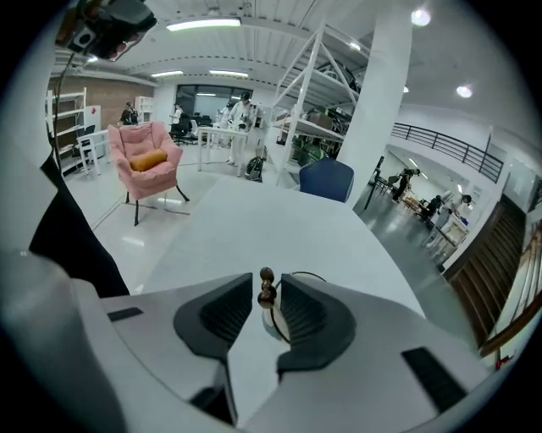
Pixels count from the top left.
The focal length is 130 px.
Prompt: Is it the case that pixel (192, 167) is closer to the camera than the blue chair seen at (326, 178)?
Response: no

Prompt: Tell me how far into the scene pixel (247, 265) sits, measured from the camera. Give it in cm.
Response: around 24.3 centimeters

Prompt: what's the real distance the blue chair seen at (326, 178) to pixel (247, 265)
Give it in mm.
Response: around 880 millimeters

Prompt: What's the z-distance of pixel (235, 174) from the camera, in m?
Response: around 2.424 meters

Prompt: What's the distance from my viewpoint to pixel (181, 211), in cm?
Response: around 124.5 centimeters

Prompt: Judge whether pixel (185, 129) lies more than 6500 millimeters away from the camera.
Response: no

